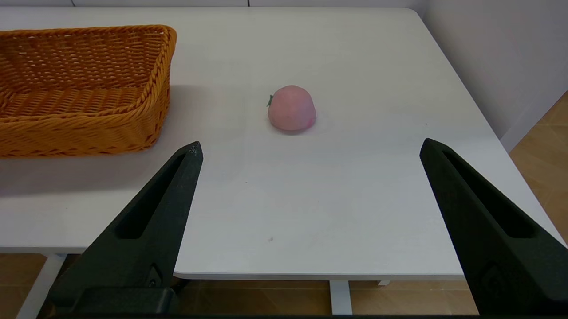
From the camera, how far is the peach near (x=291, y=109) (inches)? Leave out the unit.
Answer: 15.3
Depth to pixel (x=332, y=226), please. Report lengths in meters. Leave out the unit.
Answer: 0.318
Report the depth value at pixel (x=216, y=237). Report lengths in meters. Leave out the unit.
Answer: 0.310
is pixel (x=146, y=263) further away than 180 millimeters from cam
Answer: no
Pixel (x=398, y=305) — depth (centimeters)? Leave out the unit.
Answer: 82.7
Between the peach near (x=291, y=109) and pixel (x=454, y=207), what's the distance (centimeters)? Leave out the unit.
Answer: 30.7
